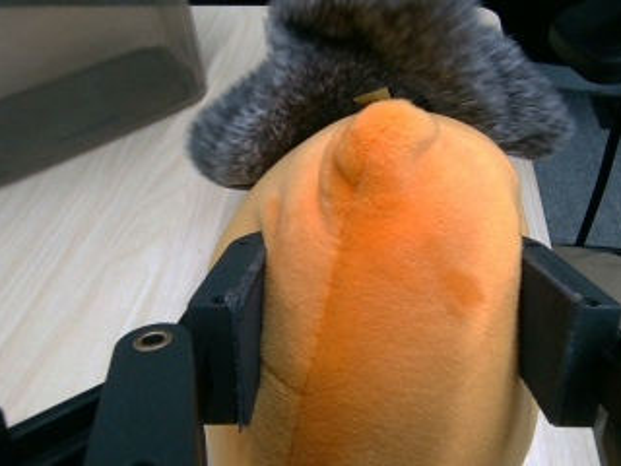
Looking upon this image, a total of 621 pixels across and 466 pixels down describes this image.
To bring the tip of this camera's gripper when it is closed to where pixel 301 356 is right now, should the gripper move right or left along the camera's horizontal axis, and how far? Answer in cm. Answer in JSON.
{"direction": "left", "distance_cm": 2.1}

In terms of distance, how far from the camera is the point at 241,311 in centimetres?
7.2

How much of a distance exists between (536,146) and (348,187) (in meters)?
0.097

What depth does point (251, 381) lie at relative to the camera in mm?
79

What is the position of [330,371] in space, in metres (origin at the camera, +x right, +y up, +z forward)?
(0.004, -0.026, 0.080)

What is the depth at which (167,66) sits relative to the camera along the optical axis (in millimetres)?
316

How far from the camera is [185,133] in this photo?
0.326 meters

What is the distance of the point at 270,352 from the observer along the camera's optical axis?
0.085 meters

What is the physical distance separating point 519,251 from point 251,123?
0.263 ft

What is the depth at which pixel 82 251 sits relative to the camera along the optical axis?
0.865 ft

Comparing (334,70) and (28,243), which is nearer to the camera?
(334,70)

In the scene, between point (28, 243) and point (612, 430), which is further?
point (28, 243)

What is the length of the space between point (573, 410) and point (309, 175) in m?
0.066

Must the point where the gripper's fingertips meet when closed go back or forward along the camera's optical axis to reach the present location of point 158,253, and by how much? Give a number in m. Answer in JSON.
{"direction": "forward", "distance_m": 0.144}

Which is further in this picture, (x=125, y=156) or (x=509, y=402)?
(x=125, y=156)

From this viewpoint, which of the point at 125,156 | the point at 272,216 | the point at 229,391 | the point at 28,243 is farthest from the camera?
the point at 125,156

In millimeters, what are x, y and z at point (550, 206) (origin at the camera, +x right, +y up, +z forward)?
(608, 67, 1017)

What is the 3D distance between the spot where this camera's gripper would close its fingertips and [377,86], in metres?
0.060

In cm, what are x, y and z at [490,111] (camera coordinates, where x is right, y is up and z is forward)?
(6.0, 4.0, 13.5)

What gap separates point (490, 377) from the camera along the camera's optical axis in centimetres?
7.8

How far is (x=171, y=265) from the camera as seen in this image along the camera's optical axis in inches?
9.81

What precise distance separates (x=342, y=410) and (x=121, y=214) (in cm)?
24.2

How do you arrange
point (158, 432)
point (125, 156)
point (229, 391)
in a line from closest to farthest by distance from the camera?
point (158, 432)
point (229, 391)
point (125, 156)

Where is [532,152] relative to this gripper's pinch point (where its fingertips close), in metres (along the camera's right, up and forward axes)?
(0.060, 0.036, 0.034)

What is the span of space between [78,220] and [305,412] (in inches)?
9.91

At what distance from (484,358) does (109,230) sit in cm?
25.2

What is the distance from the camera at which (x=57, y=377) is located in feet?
0.704
